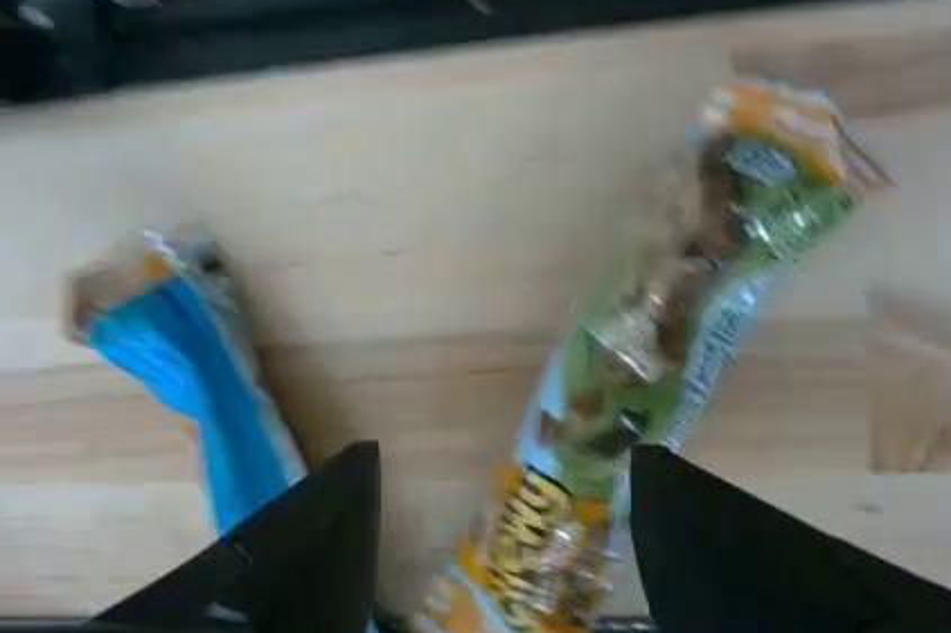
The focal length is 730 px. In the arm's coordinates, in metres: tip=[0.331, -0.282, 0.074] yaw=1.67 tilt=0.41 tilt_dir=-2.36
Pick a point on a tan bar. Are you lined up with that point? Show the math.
Tan bar: pixel (647, 422)
Going straight down, the gripper lands at: (537, 440)
Error right in the image ≈ 0.020 m
Error up in the image ≈ 0.003 m
Image right, in the arm's axes = (cos(yaw), sin(yaw)) = (cos(1.67), sin(1.67)) = (-0.099, 0.995)
Image up, in the arm's axes = (-sin(yaw), cos(yaw)) = (-0.995, -0.099)
Move = error right × image right + error up × image up = 0.020 × (-0.099, 0.995) + 0.003 × (-0.995, -0.099) = (-0.005, 0.020) m
New position = tip + move = (0.331, -0.282) + (-0.005, 0.020) = (0.326, -0.262) m
Length of the move = √((-0.005)² + 0.020²) = 0.021 m
Lined up (within 0.02 m)? 0.021 ≥ 0.02, so no
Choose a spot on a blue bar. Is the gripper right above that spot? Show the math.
Blue bar: pixel (199, 386)
Going straight down, the gripper lands at: (537, 440)
Error right in the image ≈ -0.069 m
Error up in the image ≈ 0.010 m
Image right, in the arm's axes = (cos(yaw), sin(yaw)) = (cos(1.67), sin(1.67)) = (-0.099, 0.995)
Image up, in the arm's axes = (-sin(yaw), cos(yaw)) = (-0.995, -0.099)
Move = error right × image right + error up × image up = -0.069 × (-0.099, 0.995) + 0.010 × (-0.995, -0.099) = (-0.003, -0.070) m
New position = tip + move = (0.331, -0.282) + (-0.003, -0.070) = (0.328, -0.352) m
Length of the move = √((-0.003)² + (-0.070)²) = 0.070 m
Lined up (within 0.02 m)? 0.070 ≥ 0.02, so no
